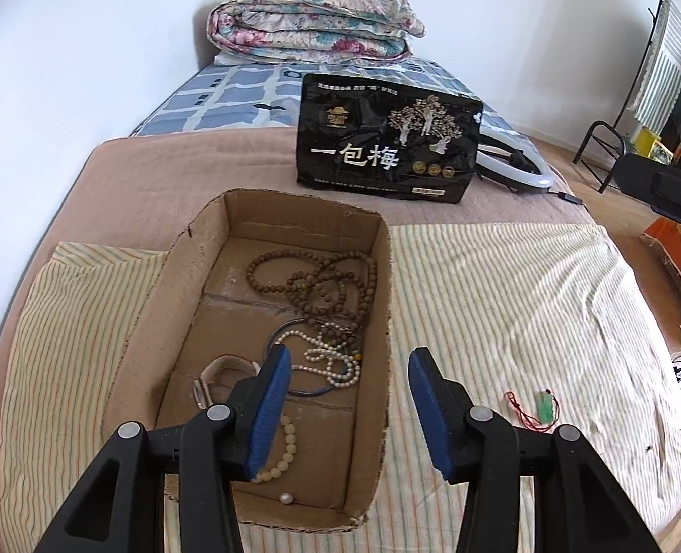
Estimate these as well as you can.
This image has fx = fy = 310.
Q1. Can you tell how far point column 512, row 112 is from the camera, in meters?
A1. 1.511 meters

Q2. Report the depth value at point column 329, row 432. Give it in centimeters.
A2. 21.2 centimeters

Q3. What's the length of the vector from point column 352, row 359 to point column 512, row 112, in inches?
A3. 77.5 inches

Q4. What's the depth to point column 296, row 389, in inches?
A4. 9.1 inches

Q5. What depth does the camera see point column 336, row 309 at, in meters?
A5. 0.278 meters

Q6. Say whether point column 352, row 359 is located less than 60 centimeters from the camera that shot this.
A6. yes

